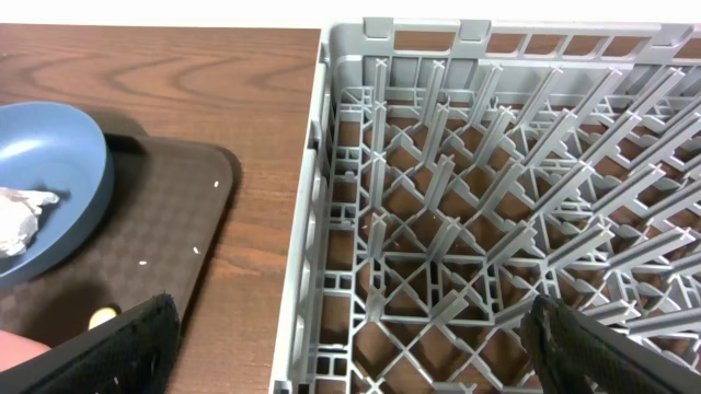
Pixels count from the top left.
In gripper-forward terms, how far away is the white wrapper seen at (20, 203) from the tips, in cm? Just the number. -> 22.2
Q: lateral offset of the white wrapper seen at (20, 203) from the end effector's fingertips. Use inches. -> 12.1 left
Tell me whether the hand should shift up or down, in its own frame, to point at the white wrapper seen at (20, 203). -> down
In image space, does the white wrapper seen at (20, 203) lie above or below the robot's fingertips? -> above
